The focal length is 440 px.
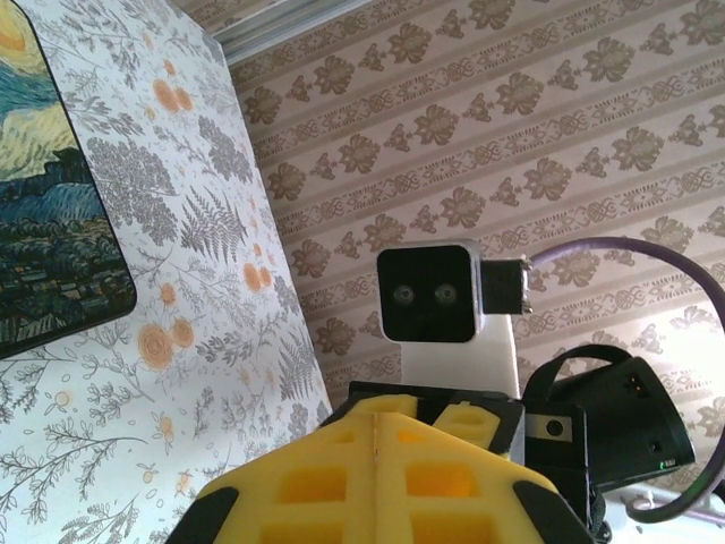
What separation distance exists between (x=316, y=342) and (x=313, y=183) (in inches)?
10.94

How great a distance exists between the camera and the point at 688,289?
0.655 meters

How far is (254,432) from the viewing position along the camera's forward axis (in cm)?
47.5

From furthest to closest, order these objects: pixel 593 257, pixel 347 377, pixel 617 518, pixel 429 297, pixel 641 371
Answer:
pixel 347 377
pixel 593 257
pixel 617 518
pixel 641 371
pixel 429 297

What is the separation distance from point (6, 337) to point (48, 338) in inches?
0.70

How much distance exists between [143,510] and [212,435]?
9.9 centimetres

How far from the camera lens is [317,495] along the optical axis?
2.87 inches

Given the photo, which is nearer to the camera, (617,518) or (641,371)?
(641,371)

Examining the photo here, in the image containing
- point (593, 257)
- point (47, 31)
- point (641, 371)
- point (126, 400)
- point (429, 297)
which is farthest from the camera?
point (593, 257)

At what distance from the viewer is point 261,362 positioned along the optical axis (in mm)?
538

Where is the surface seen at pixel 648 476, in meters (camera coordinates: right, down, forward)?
(0.139, 0.100, 0.214)

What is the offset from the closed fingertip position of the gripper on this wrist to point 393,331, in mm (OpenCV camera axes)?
(9, -10, 90)

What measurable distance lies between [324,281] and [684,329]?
0.568 meters

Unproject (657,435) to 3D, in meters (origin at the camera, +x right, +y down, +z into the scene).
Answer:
(0.137, 0.077, 0.206)

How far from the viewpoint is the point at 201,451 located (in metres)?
0.388

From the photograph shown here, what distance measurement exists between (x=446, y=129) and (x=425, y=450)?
70.1 centimetres

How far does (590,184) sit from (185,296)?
0.598 metres

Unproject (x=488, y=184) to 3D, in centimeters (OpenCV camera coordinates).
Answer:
(19.6, -14.1, 70.5)

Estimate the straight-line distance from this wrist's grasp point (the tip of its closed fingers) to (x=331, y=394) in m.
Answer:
0.707

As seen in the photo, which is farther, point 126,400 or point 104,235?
point 126,400

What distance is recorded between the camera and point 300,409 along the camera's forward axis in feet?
1.972

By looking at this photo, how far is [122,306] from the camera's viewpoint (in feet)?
0.781

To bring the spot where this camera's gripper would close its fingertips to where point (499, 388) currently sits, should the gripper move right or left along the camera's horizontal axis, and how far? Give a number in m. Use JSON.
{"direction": "right", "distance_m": 0.052}

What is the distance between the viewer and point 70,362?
0.960 ft

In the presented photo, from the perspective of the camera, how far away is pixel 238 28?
737 mm

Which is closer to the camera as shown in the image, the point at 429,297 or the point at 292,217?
the point at 429,297

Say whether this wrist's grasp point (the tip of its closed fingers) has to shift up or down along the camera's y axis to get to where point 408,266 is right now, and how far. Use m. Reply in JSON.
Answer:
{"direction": "up", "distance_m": 0.037}
